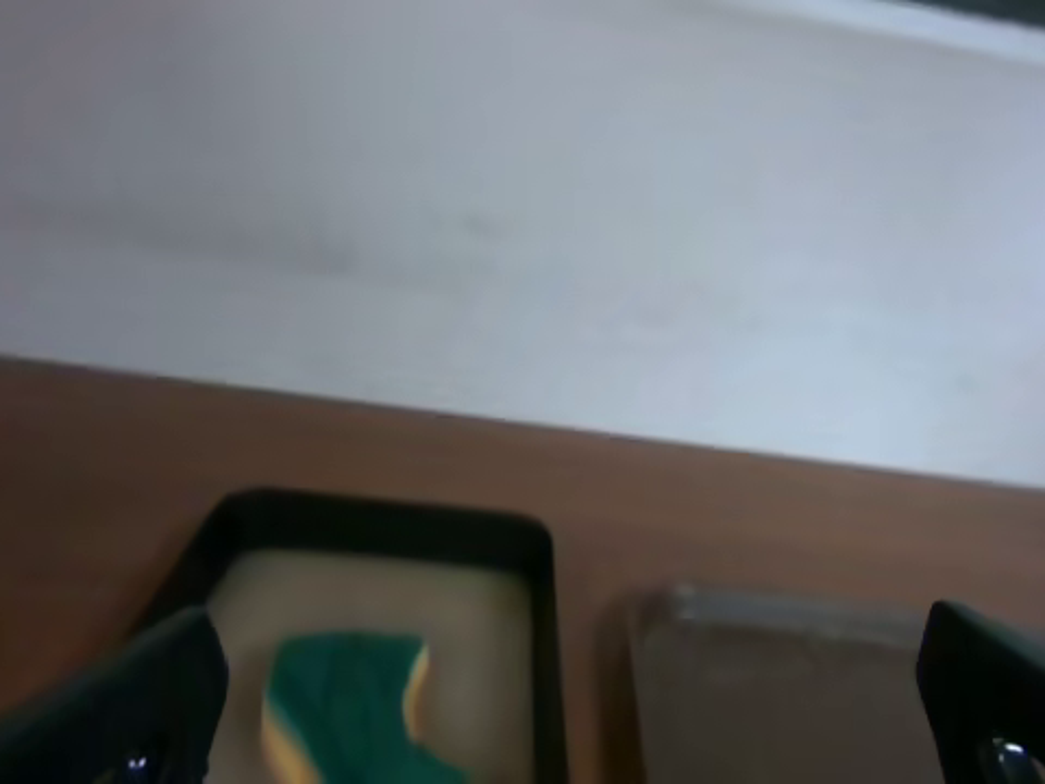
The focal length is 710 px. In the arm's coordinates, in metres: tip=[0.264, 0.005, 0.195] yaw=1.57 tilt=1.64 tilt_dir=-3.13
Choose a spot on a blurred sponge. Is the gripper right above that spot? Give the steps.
Blurred sponge: at (349, 695)
Spot straight below the gripper: below the picture
Offset right in the picture ≈ -0.066 m
Offset up in the picture ≈ 0.148 m
Picture right, in the arm's axes = (cos(yaw), sin(yaw)) = (cos(1.57), sin(1.57)) = (0.001, 1.000)
Picture up, in the arm's axes = (-sin(yaw), cos(yaw)) = (-1.000, 0.001)
Move = offset right × picture right + offset up × picture up = -0.066 × (0.001, 1.000) + 0.148 × (-1.000, 0.001) = (-0.148, -0.066) m
New position = tip + move = (0.264, 0.005) + (-0.148, -0.066) = (0.116, -0.061) m
Length of the move = √((-0.148)² + (-0.066)²) = 0.162 m
Lined up (within 0.02 m)? 0.162 ≥ 0.02, so no
